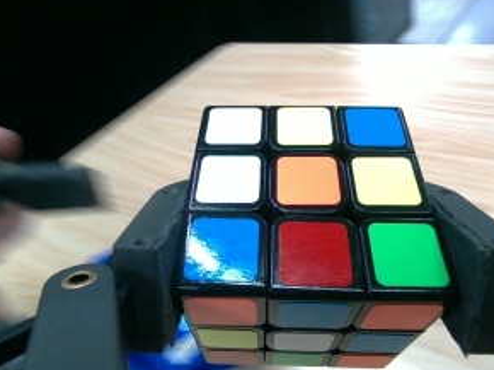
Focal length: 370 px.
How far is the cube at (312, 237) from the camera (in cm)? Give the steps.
Physical size ~ 5.7 cm
Endpoints: (184, 237), (438, 237)
Apparent size = 438 - 184 = 254 px
Depth = focal length * physical size / apparent size = 370 * 5.7 / 254 = 8.3 cm
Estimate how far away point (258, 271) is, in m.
0.08
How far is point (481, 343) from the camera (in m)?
0.07
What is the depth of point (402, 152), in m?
0.10
